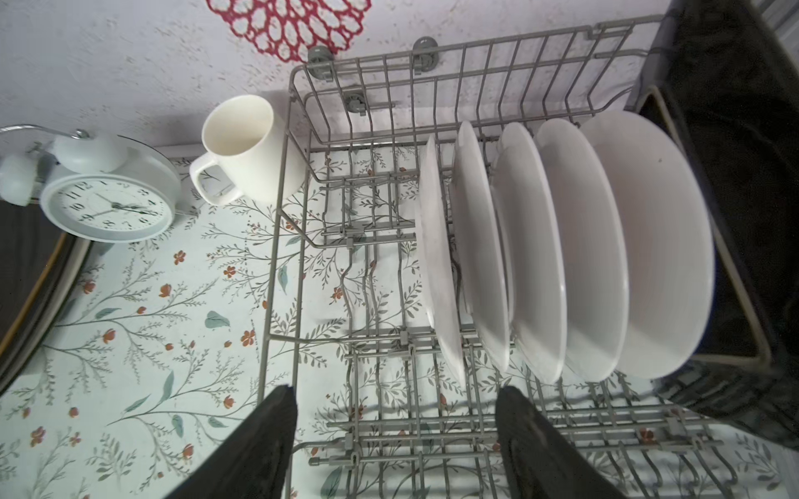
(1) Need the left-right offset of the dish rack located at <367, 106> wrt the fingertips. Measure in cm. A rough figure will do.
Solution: 4 centimetres to the left, more or less.
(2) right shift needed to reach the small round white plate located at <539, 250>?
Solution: Yes.
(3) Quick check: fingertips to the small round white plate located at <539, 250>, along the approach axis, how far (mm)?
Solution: About 73 millimetres along the axis.
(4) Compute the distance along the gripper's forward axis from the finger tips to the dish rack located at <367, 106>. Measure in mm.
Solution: Roughly 343 millimetres ahead of the tips.
